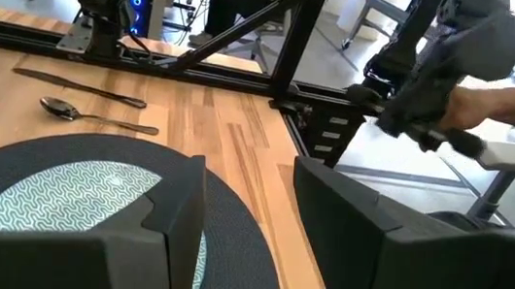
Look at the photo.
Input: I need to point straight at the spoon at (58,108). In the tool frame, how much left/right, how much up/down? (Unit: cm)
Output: Left: 25.7 cm and down: 8.9 cm
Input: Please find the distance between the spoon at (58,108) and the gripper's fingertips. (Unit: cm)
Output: 43.5 cm
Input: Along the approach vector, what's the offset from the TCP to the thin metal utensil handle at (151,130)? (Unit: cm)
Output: 36.0 cm
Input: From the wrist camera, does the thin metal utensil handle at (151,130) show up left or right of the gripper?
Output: Left
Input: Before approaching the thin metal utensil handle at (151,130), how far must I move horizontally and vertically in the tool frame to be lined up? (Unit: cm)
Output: Left: 12.9 cm and down: 13.2 cm
